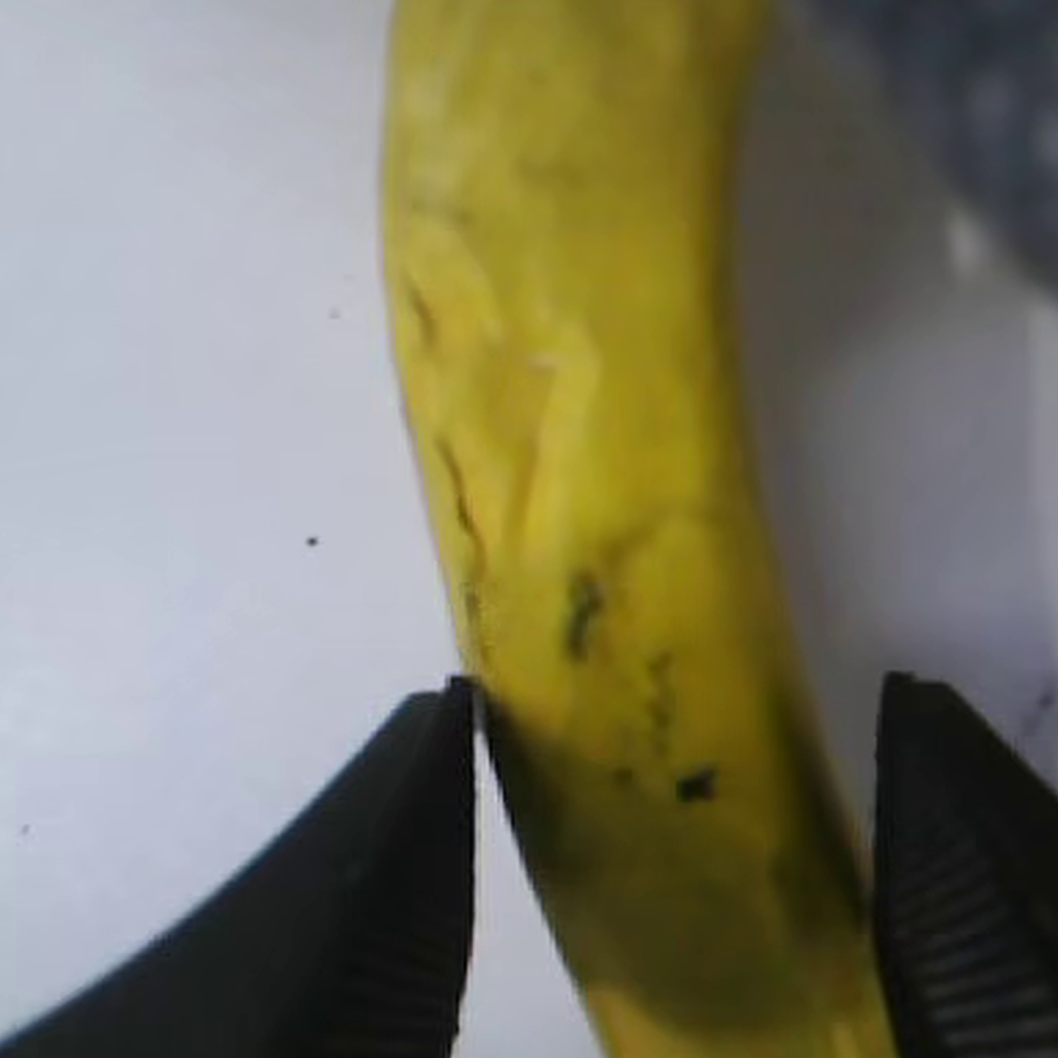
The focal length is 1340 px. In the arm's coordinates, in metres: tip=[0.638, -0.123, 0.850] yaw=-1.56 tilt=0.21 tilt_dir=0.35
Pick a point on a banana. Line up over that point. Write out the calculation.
Banana: pixel (597, 375)
Going straight down, the gripper lands at: (669, 771)
Error right in the image ≈ -0.005 m
Error up in the image ≈ 0.037 m
Image right, in the arm's axes = (cos(yaw), sin(yaw)) = (cos(-1.56), sin(-1.56)) = (0.011, -1.000)
Image up, in the arm's axes = (-sin(yaw), cos(yaw)) = (1.000, 0.011)
Move = error right × image right + error up × image up = -0.005 × (0.011, -1.000) + 0.037 × (1.000, 0.011) = (0.037, 0.005) m
New position = tip + move = (0.638, -0.123) + (0.037, 0.005) = (0.675, -0.118) m
Distance to move = √(0.037² + 0.005²) = 0.037 m
Already lined up (within 0.02 m)? 0.037 ≥ 0.02, so no
